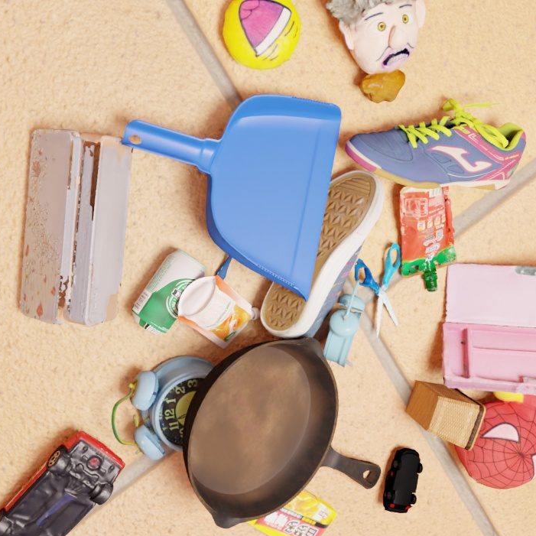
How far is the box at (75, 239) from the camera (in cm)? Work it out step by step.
Edges: (72, 131), (57, 323)
Real size across the view ≈ 22.0 cm
Size in the image = √((72 - 57)² + (323 - 131)²) = 193 px
Focal length ≈ 700 px
Distance = focal length · real size / size in the image = 700 · 22.0 / 193 = 79.8 cm
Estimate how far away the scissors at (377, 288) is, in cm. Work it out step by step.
Edges: (396, 243), (396, 325)
Real size across the view ≈ 10.9 cm
Size in the image = 325 - 243 = 82 px
Distance = focal length · real size / size in the image = 700 · 10.9 / 82 = 93.0 cm
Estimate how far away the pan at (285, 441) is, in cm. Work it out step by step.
Edges: (182, 452), (338, 408)
Real size across the view ≈ 20.5 cm
Size in the image = √((338 - 182)² + (452 - 408)²) = 162 px
Distance = focal length · real size / size in the image = 700 · 20.5 / 162 = 88.6 cm
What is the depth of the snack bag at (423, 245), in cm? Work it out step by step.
Edges: (426, 188), (430, 291)
Real size across the view ≈ 13.7 cm
Size in the image = √((430 - 426)² + (291 - 188)²) = 103 px
Distance = focal length · real size / size in the image = 700 · 13.7 / 103 = 93.1 cm
